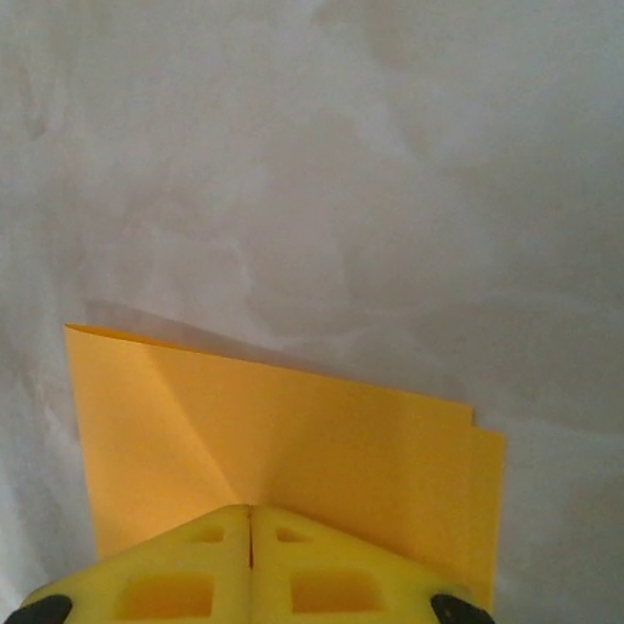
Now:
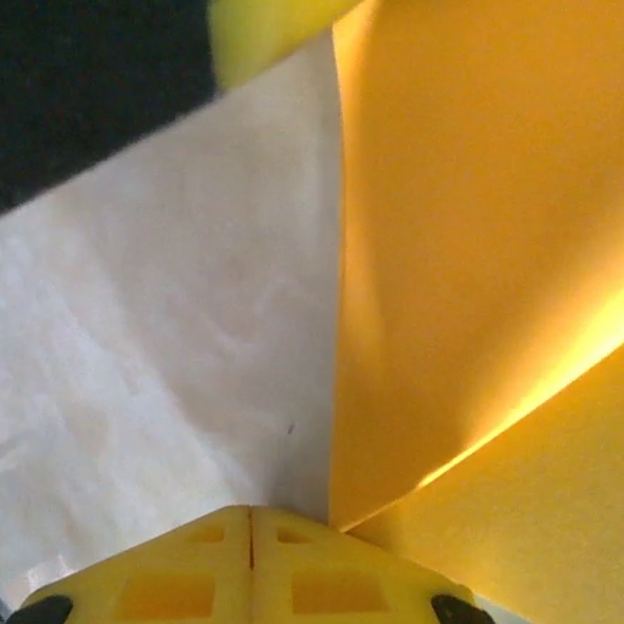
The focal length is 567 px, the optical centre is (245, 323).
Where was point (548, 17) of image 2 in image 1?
out of view
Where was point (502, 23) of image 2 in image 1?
out of view
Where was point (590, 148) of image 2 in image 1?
out of view
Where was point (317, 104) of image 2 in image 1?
out of view
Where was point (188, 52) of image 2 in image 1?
out of view
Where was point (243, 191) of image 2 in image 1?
out of view
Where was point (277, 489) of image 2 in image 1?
moved
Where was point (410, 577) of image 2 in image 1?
on the gripper
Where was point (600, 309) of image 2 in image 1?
out of view
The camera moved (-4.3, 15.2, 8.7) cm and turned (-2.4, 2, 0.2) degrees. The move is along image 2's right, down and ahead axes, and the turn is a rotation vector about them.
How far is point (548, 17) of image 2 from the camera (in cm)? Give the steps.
Same point in image 1: out of view, so can't triangulate
Depth by eye ≈ 5.3 cm
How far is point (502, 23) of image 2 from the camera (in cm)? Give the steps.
Same point in image 1: out of view, so can't triangulate
Depth by eye ≈ 5.6 cm
